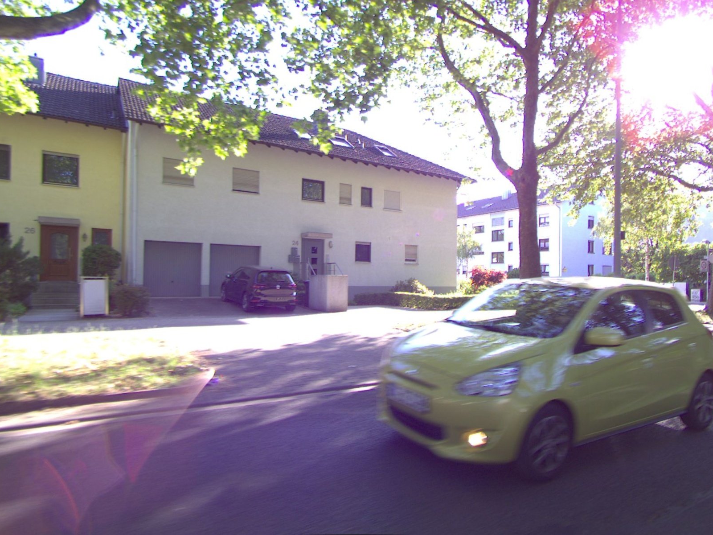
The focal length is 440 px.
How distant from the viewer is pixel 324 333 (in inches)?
381

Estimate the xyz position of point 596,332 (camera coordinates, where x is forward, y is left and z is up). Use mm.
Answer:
(3696, -2026, -530)

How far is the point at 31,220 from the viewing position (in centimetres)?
1638

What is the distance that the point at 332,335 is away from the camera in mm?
9424

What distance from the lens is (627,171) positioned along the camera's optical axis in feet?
53.0

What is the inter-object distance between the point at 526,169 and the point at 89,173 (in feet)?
52.8

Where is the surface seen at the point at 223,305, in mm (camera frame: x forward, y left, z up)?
(14871, 4504, -1222)

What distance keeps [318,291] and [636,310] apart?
40.1ft

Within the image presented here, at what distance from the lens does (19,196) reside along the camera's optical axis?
16145 millimetres

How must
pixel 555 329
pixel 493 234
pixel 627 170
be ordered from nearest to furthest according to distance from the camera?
pixel 555 329, pixel 627 170, pixel 493 234

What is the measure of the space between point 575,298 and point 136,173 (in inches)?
648

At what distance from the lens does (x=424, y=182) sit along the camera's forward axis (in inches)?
966

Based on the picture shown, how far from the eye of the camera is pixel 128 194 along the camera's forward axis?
16690 millimetres

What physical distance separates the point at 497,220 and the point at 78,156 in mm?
49619

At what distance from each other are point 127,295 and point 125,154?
23.8ft

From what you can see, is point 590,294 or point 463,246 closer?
point 590,294

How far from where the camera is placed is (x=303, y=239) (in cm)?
2058

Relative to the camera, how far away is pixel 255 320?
37.0 ft

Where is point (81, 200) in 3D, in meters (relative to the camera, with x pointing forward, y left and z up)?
(17.17, 10.71, 2.51)

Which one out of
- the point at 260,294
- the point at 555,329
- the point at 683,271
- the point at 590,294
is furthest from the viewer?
the point at 683,271

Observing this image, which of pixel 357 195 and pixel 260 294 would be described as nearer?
pixel 260 294

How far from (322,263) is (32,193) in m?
11.6

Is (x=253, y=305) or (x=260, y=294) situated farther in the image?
(x=253, y=305)
